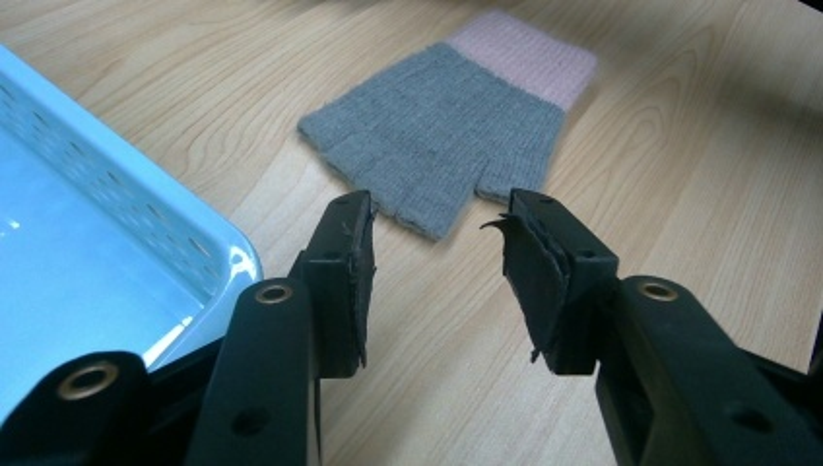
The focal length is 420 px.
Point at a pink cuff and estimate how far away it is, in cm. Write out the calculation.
Location: (546, 66)
Edge pixels: (466, 27), (585, 85)
Apparent size = sqrt((585 - 466)^2 + (85 - 27)^2) = 132 px
Actual size: about 8.1 cm
Depth = focal length * actual size / apparent size = 420 * 8.1 / 132 = 25.8 cm
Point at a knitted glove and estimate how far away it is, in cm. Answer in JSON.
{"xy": [441, 131], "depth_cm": 21.5}
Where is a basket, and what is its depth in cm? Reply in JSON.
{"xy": [129, 266], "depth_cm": 16.6}
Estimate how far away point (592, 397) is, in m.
0.169
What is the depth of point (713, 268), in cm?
20.7
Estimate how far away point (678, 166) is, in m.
0.237
